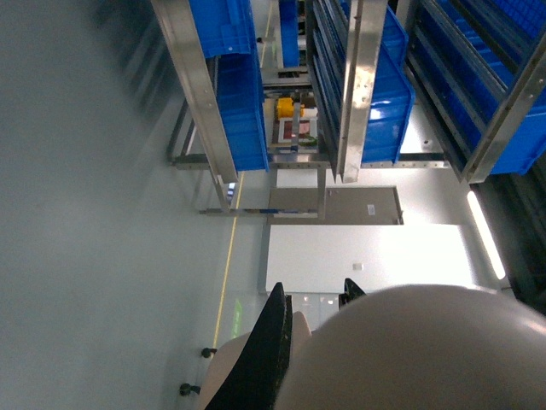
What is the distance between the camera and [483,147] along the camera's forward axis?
3.763ft

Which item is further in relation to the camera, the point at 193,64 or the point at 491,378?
the point at 193,64

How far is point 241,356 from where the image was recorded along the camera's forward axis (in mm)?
79

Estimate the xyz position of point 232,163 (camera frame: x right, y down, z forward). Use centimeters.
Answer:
(-21.4, -21.5, 148.3)

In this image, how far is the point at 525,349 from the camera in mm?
64

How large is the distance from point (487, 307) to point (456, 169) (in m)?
1.486

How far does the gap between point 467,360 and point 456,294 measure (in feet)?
0.052

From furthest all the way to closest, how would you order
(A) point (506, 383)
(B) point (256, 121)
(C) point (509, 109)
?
(B) point (256, 121)
(C) point (509, 109)
(A) point (506, 383)

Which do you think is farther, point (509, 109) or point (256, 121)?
point (256, 121)

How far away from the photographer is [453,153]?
4.672ft

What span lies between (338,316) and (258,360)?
0.068 ft

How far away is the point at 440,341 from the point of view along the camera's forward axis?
0.217 ft

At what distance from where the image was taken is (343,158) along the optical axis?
126.9 centimetres

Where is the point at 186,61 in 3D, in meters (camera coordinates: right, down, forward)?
(-0.296, -0.471, 1.057)

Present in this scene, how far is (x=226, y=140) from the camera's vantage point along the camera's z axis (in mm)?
1382

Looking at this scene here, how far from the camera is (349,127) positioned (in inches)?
44.31

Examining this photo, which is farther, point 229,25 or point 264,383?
point 229,25

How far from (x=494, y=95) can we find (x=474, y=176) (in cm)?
28.9

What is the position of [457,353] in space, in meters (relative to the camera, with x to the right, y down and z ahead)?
(0.033, 0.026, 0.064)

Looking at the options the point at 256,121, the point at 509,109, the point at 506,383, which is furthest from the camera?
the point at 256,121

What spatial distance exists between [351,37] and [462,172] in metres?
0.728

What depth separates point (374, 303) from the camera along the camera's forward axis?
0.077 metres

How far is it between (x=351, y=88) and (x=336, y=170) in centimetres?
46.8
